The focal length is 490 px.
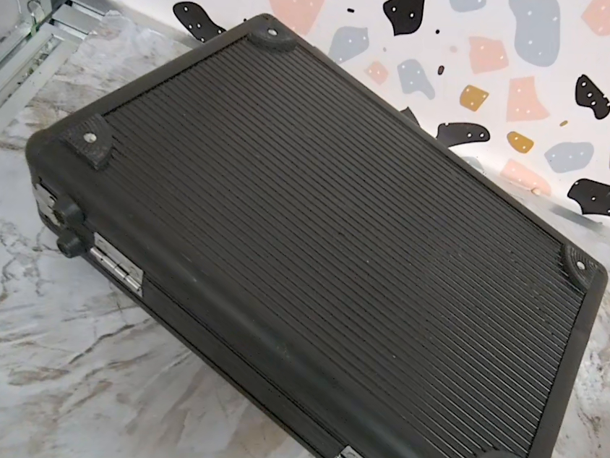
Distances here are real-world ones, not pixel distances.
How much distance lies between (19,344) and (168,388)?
7.8cm

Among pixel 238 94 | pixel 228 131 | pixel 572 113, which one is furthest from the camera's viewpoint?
pixel 572 113

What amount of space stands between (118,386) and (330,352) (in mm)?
114

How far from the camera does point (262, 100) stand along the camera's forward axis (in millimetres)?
319

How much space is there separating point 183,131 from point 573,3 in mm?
302

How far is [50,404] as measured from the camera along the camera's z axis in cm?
23.2

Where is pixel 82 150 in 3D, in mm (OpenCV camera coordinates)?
(-110, -34, 253)

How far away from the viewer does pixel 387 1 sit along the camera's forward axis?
41.9 cm

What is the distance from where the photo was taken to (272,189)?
27.8 centimetres

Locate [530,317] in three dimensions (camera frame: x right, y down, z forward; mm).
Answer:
(128, 49, 271)

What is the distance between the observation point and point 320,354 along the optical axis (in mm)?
222

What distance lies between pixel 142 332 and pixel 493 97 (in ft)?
1.132

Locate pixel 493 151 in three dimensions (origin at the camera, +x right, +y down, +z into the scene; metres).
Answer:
(0.176, -0.063, 0.473)

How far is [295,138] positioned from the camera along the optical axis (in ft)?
1.008

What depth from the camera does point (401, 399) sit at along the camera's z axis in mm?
218

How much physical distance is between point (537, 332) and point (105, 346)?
238mm

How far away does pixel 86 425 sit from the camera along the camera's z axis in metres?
0.230

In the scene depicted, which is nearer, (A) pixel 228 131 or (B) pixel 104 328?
(B) pixel 104 328

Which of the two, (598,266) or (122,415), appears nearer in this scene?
(122,415)

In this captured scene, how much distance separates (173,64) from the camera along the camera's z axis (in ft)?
1.035

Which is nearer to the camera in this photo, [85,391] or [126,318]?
[85,391]

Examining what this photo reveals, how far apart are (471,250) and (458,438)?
0.367ft

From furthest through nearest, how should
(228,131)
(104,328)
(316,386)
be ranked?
(228,131) > (104,328) > (316,386)
